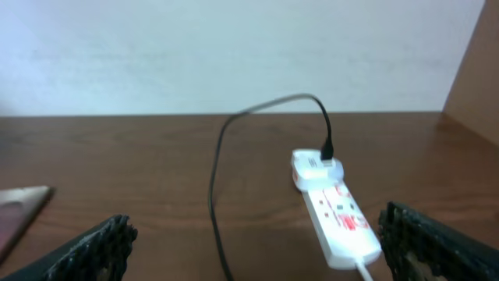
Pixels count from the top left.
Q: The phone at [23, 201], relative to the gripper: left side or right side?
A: left
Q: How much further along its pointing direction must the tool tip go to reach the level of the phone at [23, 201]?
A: 21.4 cm
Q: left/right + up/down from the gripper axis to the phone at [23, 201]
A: left: 32.0 cm and down: 15.8 cm
